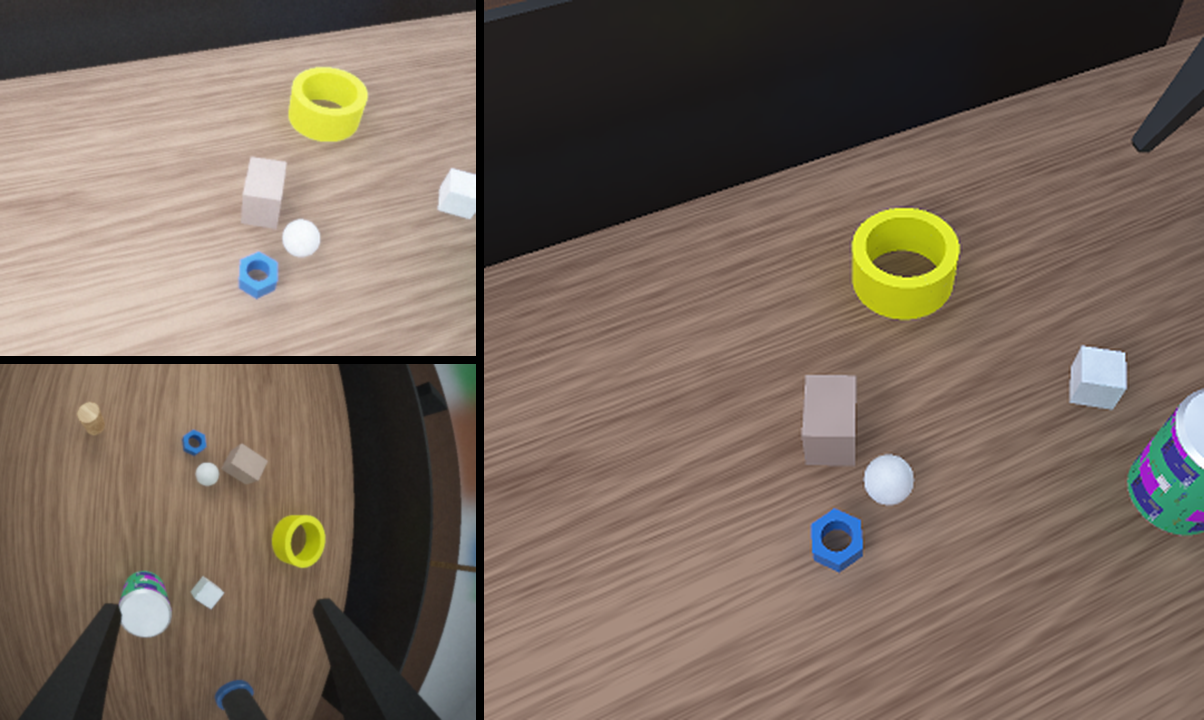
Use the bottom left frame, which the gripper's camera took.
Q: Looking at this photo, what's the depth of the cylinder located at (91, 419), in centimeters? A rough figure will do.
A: ~27 centimeters.
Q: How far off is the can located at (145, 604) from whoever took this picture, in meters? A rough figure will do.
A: ~0.29 meters.
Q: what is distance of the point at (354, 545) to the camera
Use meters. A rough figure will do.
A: ~0.70 meters.
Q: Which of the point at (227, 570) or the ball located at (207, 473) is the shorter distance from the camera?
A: The ball located at (207, 473).
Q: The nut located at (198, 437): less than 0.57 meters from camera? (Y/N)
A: Y.
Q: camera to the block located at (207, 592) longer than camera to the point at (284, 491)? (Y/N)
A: N.
